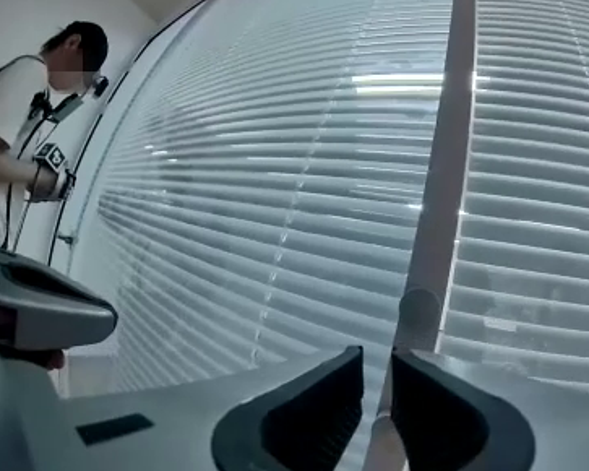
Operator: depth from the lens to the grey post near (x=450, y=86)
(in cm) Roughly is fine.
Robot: 20cm
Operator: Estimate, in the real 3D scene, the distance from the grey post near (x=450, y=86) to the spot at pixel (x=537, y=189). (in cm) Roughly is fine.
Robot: 15cm
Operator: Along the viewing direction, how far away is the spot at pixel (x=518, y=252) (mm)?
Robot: 133mm
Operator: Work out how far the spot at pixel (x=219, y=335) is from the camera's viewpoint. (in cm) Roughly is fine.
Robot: 29cm
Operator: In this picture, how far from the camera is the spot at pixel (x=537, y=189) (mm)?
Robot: 131mm
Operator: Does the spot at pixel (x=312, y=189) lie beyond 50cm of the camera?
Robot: no
